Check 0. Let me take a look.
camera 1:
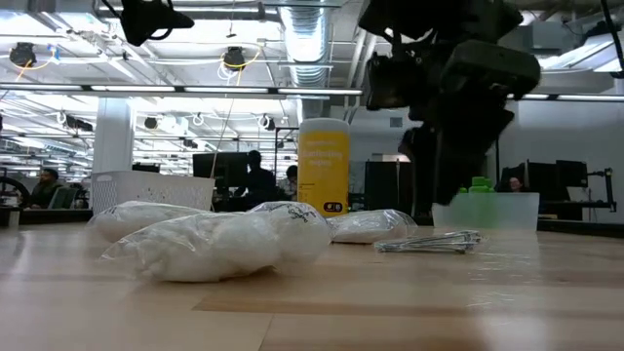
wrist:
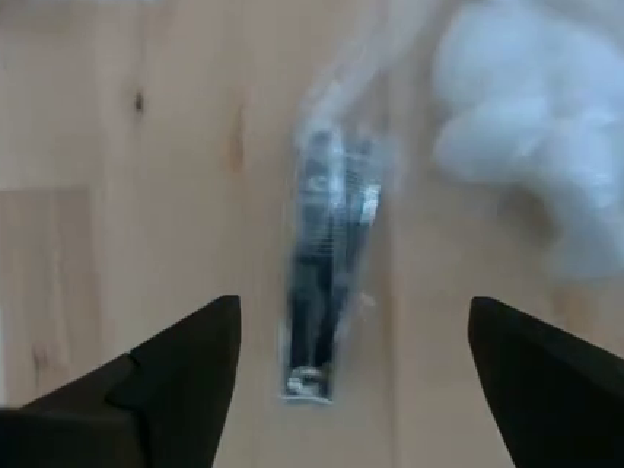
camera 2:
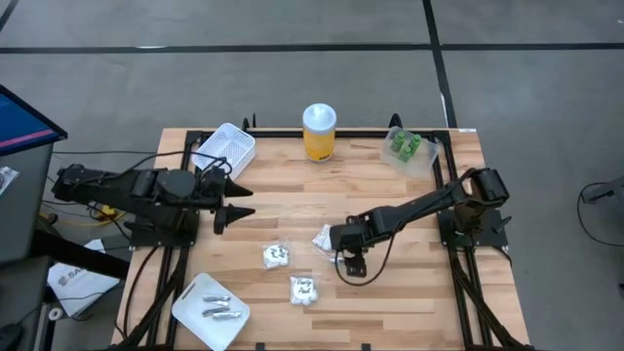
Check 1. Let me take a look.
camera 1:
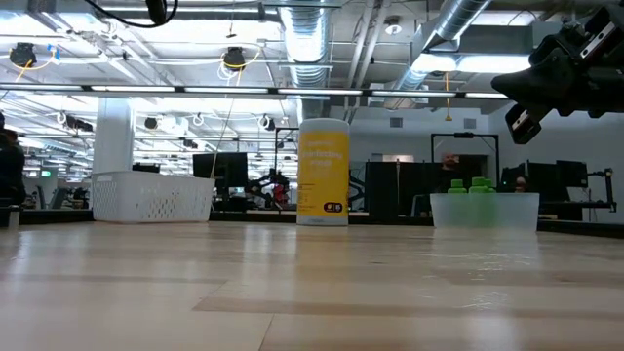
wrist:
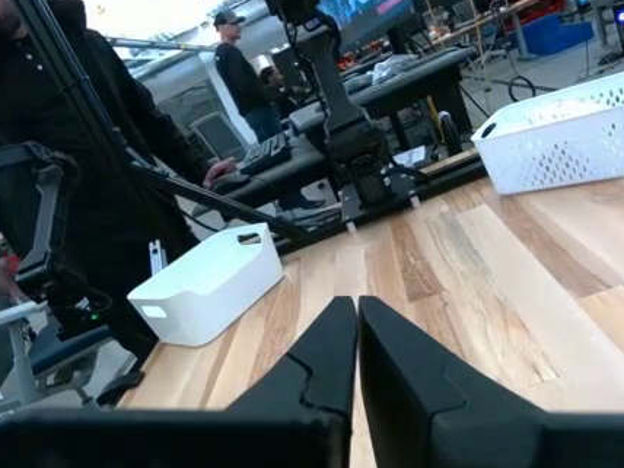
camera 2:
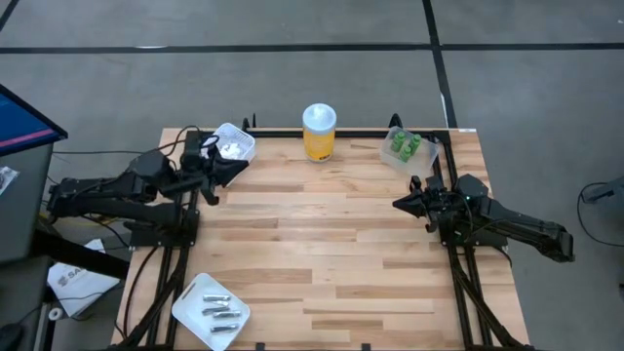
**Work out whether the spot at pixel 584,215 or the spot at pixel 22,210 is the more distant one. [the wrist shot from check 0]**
spot at pixel 22,210

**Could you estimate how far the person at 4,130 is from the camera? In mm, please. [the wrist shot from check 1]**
778

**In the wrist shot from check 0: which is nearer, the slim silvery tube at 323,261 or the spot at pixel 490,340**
spot at pixel 490,340

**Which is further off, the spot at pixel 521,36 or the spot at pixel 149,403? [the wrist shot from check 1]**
spot at pixel 521,36

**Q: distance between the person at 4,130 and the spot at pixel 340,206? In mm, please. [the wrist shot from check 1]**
574

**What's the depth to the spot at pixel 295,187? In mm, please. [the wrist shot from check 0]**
139

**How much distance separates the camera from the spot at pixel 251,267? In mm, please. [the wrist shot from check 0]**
143

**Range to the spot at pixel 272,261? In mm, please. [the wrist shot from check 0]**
142

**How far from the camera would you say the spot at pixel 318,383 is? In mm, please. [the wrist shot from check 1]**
65

